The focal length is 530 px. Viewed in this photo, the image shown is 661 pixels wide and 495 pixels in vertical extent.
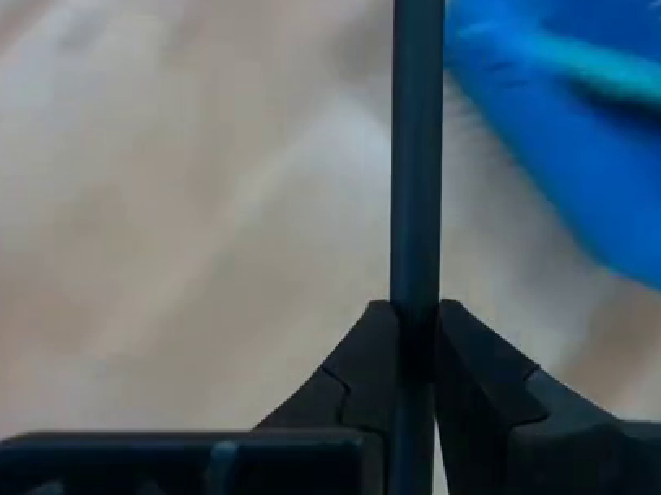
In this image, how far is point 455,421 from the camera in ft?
0.24

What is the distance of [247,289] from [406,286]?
0.10m

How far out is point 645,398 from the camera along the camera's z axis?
22.4 cm

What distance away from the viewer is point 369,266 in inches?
7.60

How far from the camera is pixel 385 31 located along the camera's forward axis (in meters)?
0.19

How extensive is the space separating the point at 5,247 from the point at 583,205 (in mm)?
197

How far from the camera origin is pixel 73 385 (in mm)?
176

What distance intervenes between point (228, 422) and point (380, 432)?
141 mm

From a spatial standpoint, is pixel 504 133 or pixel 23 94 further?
pixel 504 133

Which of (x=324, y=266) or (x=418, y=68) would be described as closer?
(x=418, y=68)

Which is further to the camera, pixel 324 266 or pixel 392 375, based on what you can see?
pixel 324 266

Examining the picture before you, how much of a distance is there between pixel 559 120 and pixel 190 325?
0.458 ft

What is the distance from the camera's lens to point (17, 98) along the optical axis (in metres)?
0.16

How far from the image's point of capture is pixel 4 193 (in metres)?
0.17

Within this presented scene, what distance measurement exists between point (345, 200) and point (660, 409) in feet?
0.57

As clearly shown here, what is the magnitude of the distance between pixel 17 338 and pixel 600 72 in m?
0.22

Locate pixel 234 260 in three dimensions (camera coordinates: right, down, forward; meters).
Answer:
(-0.032, 0.004, 0.183)

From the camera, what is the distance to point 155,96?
173mm

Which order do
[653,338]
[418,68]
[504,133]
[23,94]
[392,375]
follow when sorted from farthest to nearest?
[653,338], [504,133], [23,94], [418,68], [392,375]

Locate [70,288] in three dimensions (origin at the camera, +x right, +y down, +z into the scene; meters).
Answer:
(-0.082, 0.013, 0.173)

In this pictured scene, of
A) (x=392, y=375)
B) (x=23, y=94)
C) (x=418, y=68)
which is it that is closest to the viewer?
(x=392, y=375)

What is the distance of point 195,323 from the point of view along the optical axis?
18.2 cm

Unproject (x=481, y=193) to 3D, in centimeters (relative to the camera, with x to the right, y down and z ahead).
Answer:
(5.9, -2.1, 20.0)
